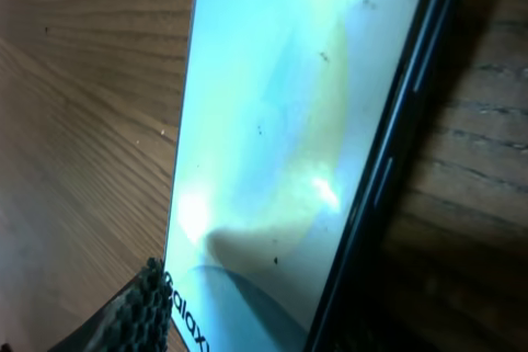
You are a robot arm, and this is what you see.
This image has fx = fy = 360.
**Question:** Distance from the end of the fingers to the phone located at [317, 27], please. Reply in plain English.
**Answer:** Distance from the fingertips to the phone located at [317, 27]: 6.6 cm.

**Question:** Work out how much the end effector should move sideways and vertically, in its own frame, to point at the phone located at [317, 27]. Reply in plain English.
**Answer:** The gripper should go 1.4 cm right and 6.4 cm up.

